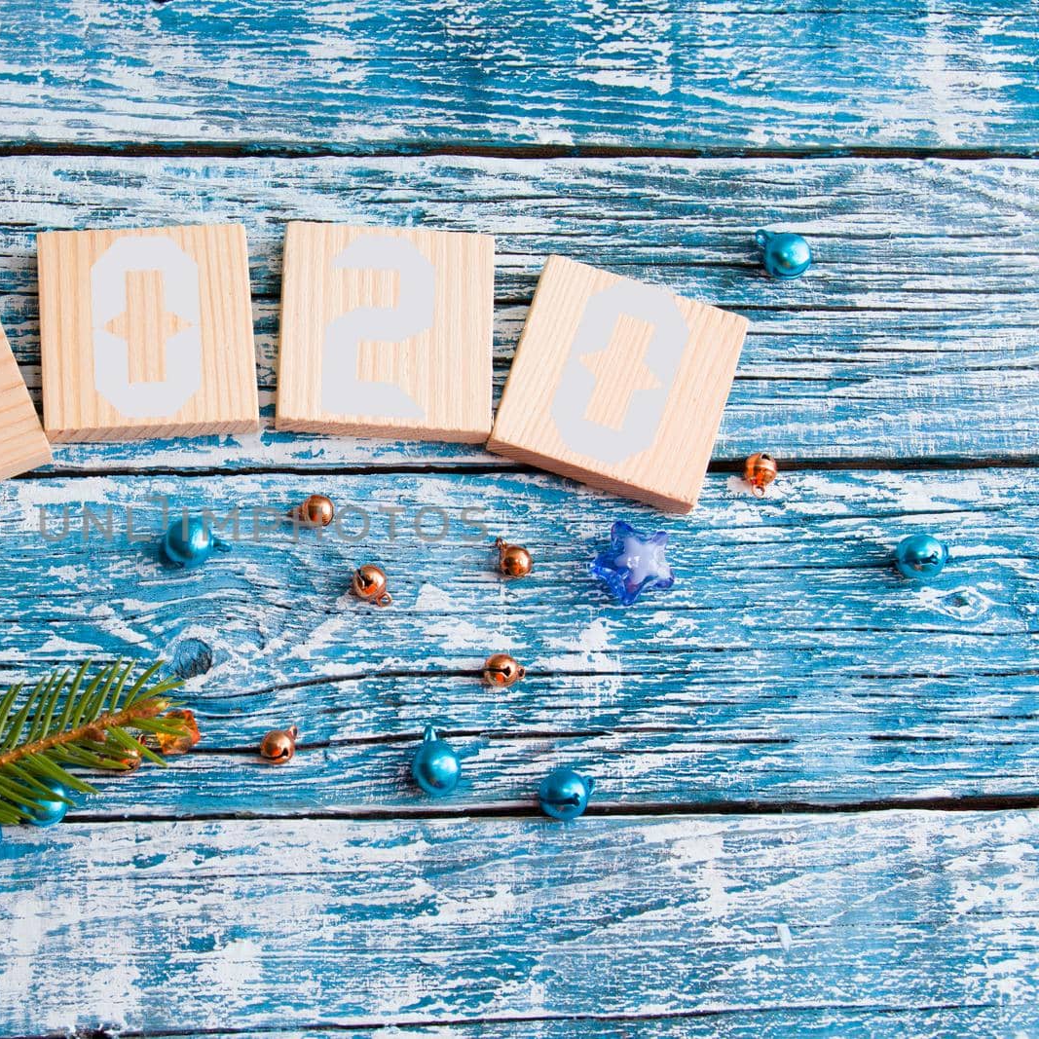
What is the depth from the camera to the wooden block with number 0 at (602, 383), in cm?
49.4
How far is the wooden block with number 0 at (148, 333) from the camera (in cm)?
48.7
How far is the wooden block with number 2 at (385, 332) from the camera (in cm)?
49.1
